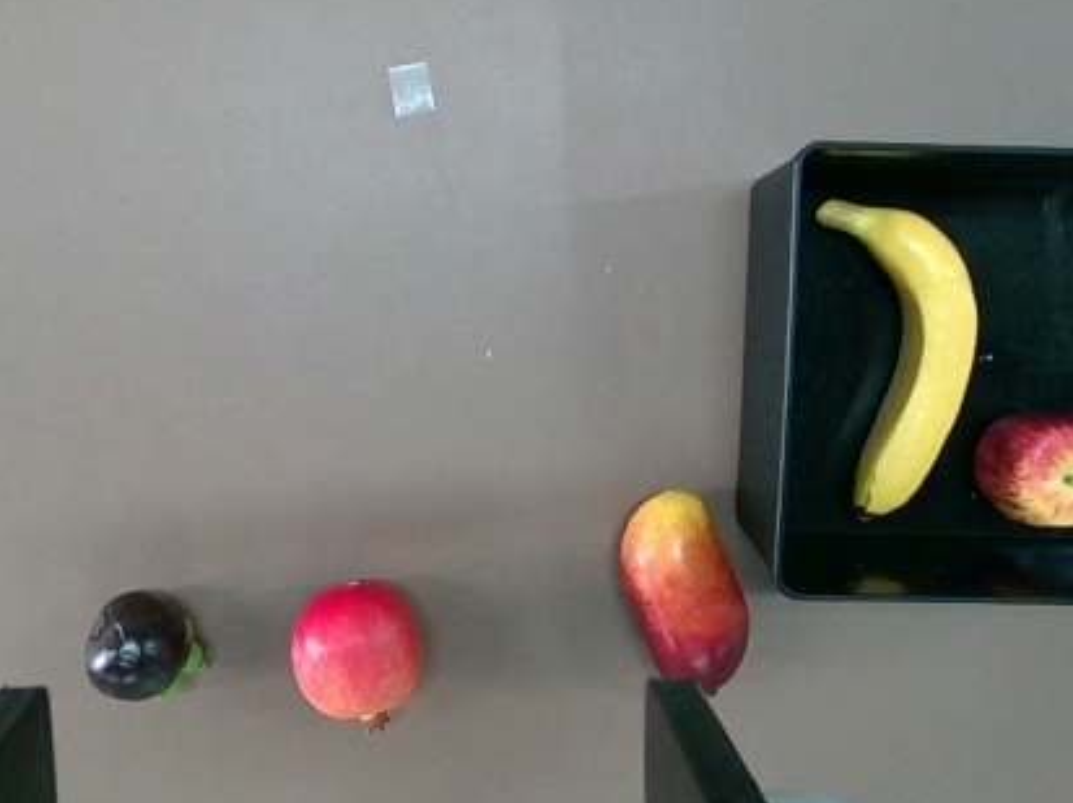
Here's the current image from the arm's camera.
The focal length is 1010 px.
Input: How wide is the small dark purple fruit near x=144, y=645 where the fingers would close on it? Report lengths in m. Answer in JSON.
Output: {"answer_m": 0.065}
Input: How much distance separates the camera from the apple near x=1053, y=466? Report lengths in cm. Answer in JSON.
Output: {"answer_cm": 56.2}
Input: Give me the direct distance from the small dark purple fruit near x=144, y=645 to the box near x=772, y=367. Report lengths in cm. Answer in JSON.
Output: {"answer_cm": 39.0}
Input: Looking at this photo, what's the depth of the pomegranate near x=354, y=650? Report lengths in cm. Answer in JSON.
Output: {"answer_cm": 56.8}
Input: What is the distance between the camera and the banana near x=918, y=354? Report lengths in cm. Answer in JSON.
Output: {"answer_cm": 58.7}
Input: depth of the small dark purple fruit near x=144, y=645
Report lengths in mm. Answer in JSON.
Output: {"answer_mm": 583}
